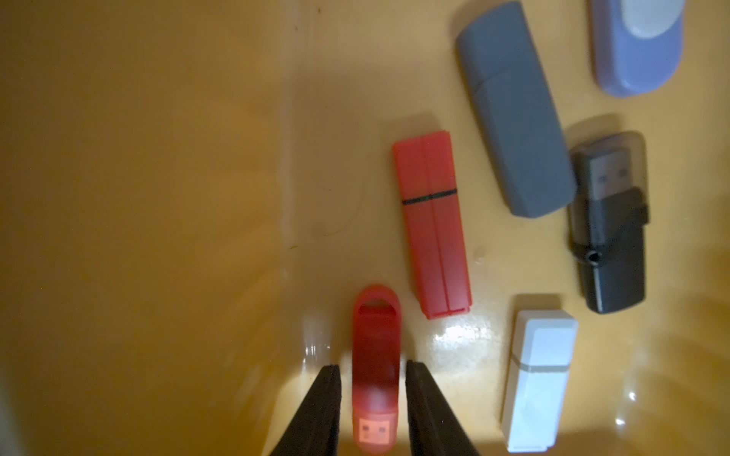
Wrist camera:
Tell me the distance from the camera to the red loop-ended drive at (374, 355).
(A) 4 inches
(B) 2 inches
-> (A) 4 inches
